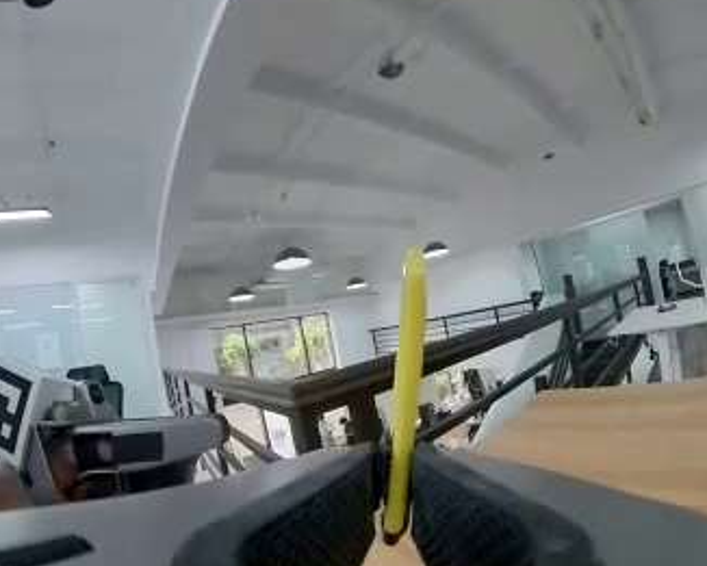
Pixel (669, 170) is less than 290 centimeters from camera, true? no
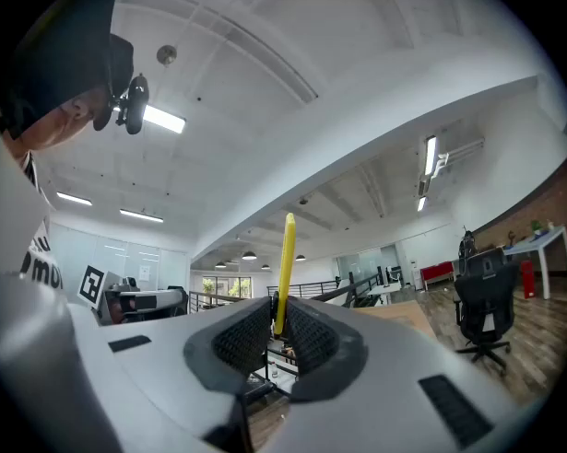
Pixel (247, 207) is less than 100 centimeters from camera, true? no
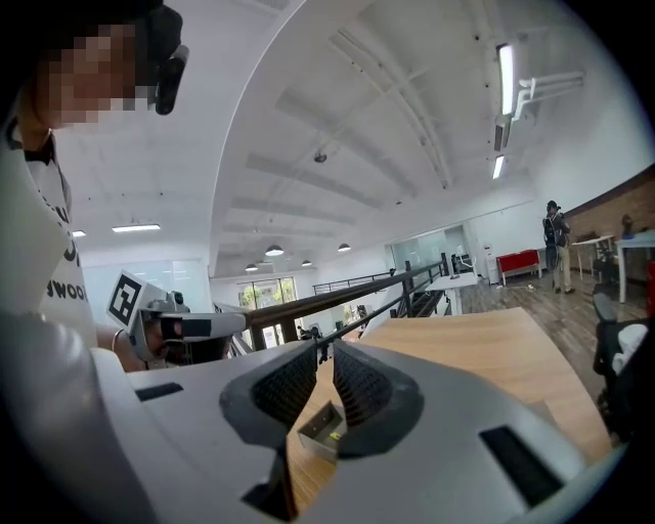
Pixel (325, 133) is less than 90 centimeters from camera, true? no
